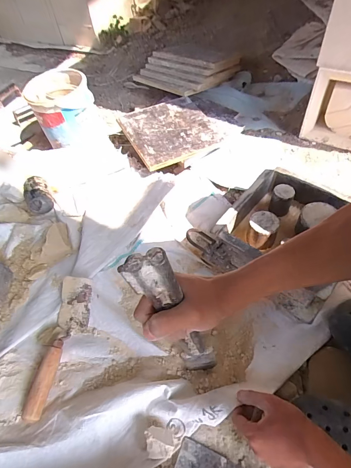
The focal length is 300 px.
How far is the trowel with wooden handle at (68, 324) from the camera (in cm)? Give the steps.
Opposite edges: (83, 277), (38, 420)
True size ≈ 29.1 cm
Size in pixels = √((83 - 38)² + (420 - 277)²) = 150 px
Distance from the camera = focal length × true size / size in pixels = 300 × 29.1 / 150 = 58.2 cm
